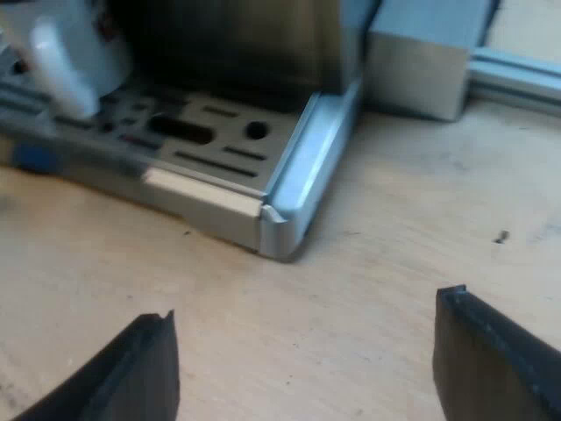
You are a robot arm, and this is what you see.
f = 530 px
Question: What's the camera's distance to the drip tray located at (289, 189)?
Answer: The depth is 37.6 centimetres.

Question: What's the camera's distance to the aluminium rail located at (517, 70)?
Answer: The depth is 44.6 centimetres.

Question: What's the camera's distance to the wooden table located at (421, 202)?
Answer: The depth is 42.5 centimetres.

Question: What's the camera's distance to the point at (300, 58)?
Answer: The depth is 40.5 centimetres.

